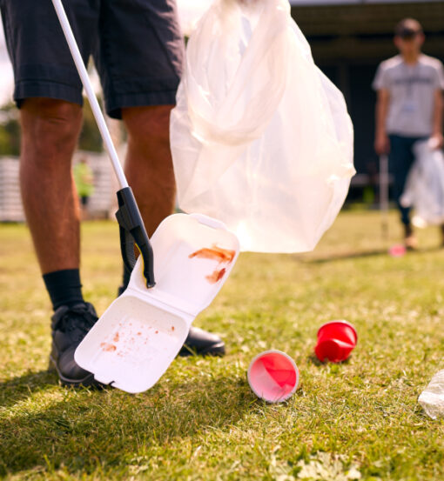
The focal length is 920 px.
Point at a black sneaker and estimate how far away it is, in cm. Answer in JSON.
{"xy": [70, 341], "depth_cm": 185.4}
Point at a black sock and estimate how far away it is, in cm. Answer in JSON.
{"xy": [63, 287], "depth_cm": 189.8}
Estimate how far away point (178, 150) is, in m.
1.842
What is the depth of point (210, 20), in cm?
189.8
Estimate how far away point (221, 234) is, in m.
1.692
